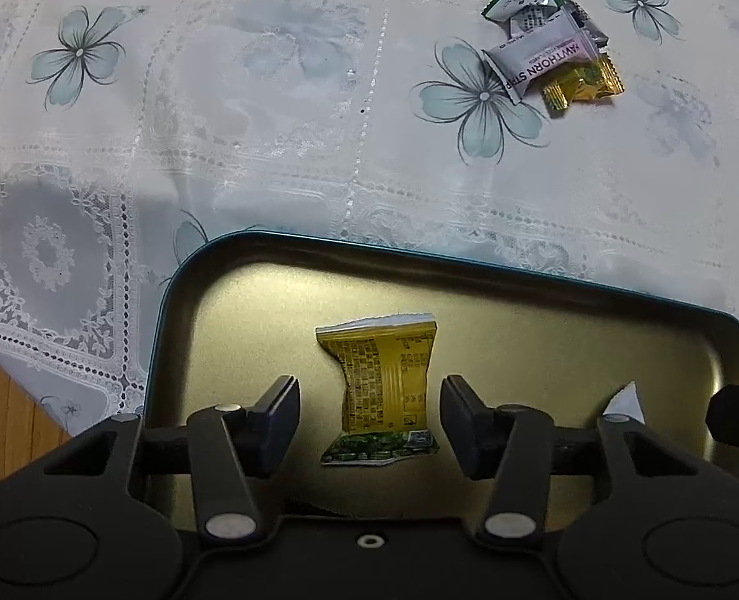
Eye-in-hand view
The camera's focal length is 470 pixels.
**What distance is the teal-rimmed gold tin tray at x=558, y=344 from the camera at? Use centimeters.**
The teal-rimmed gold tin tray at x=558, y=344 sits about 22.4cm away.

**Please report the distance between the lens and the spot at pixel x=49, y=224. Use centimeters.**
It's about 23.3cm away.

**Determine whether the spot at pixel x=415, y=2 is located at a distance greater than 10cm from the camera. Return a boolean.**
True

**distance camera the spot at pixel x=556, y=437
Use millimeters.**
Its depth is about 97mm.

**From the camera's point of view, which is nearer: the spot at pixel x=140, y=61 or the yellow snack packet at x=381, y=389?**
the yellow snack packet at x=381, y=389

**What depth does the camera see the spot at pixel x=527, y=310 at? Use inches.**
Its depth is about 8.8in.

